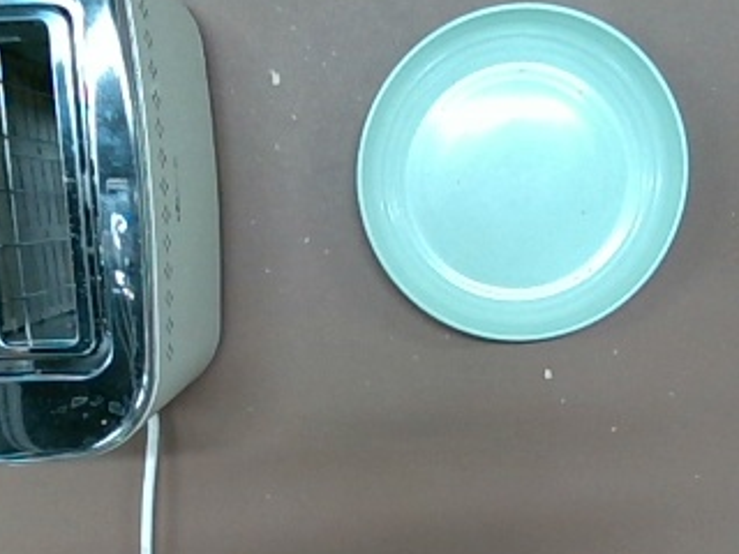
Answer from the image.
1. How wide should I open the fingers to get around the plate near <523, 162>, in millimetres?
198 millimetres
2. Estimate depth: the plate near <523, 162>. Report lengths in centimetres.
55.1 centimetres
